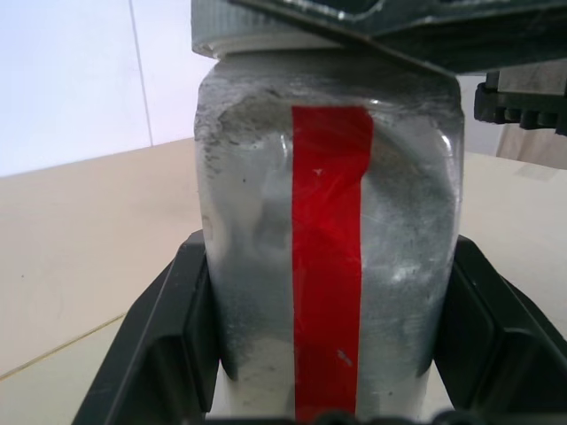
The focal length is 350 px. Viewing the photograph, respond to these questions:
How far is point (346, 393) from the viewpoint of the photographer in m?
0.068

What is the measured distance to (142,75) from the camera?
2.028ft

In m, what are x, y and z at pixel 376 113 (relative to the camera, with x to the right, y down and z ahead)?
(0.015, -0.016, 0.056)

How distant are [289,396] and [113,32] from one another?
2.169 ft

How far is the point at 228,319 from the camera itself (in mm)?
68

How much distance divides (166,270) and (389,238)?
0.145 feet

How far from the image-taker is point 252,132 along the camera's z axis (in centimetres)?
5.8

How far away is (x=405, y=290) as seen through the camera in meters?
0.062

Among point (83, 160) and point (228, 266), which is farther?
point (83, 160)

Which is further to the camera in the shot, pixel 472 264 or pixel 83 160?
pixel 83 160

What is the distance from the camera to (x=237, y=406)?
0.252 feet

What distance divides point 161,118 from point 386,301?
68.8 centimetres

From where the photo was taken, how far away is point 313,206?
58mm

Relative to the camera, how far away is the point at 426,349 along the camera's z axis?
0.229ft

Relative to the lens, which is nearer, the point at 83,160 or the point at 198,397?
the point at 198,397

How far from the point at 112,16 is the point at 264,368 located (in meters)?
0.661

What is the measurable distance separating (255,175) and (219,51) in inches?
0.91

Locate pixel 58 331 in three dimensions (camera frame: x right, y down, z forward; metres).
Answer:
(-0.156, 0.082, 0.238)

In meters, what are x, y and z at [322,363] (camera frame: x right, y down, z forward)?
(0.007, 0.028, 0.066)

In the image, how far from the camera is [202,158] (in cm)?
6.2
